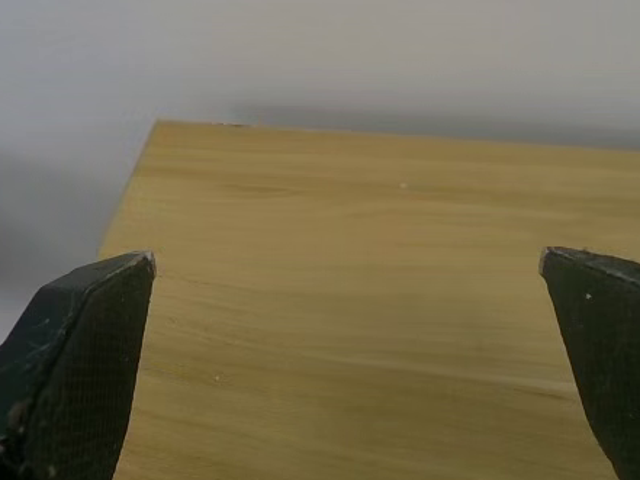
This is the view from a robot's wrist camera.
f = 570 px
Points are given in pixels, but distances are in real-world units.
I want to know how far the spot at <12, 340> is from the spot at <578, 361>. No need to be exact.
Around 8 cm, point to point.

Let me know the depth of the spot at <73, 328>. No need to be exact.
It's roughly 7 cm from the lens.

What depth would a depth sensor at the camera report for the spot at <99, 325>? No need to be exact.
That's 7 cm.

